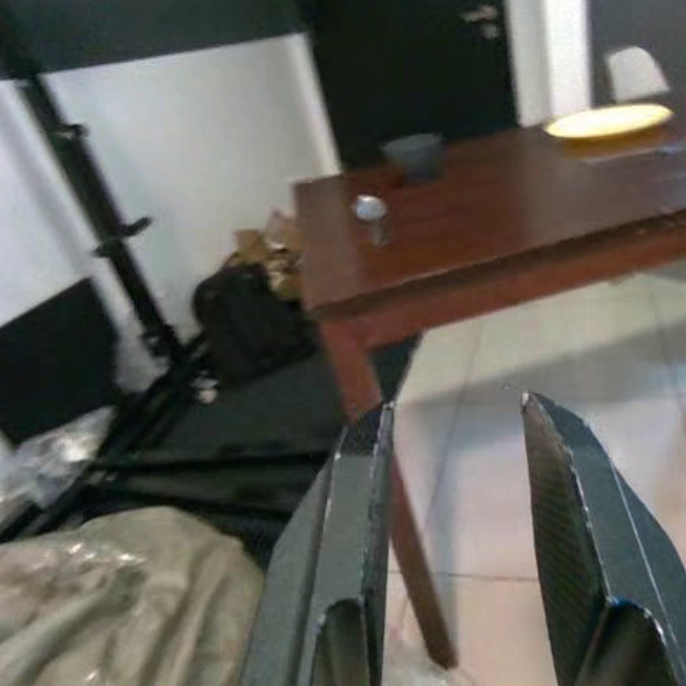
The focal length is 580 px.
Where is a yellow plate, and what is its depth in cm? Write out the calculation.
Position in the image: (613, 120)
Opposite edges: (547, 132), (671, 111)
Span in pixels = sqrt((671 - 547)^2 + (132 - 111)^2) = 126 px
Real span: about 20.0 cm
Distance = focal length * real span / span in pixels = 580 * 20.0 / 126 = 92.1 cm
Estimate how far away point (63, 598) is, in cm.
63.6
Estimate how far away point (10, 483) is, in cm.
117.4
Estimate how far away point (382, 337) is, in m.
0.594
